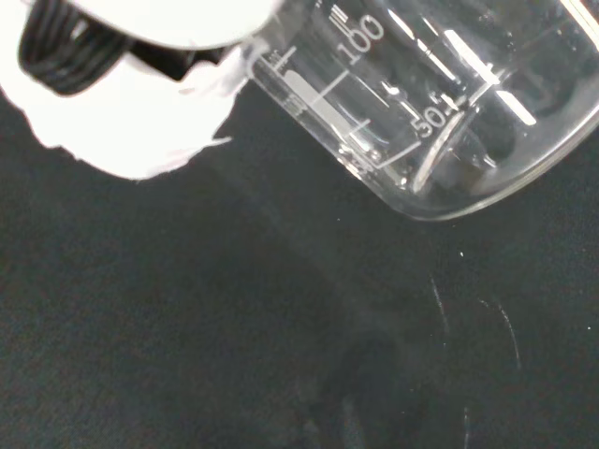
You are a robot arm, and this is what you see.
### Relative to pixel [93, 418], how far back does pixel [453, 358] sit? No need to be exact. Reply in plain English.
Along the viewing axis, pixel [453, 358] lies beyond pixel [93, 418] by 4 centimetres.

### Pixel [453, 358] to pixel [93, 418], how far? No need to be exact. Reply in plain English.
Going straight from pixel [453, 358] to pixel [93, 418] covers 16 centimetres.

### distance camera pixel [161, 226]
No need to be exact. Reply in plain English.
In camera coordinates, pixel [161, 226] has a depth of 24 centimetres.

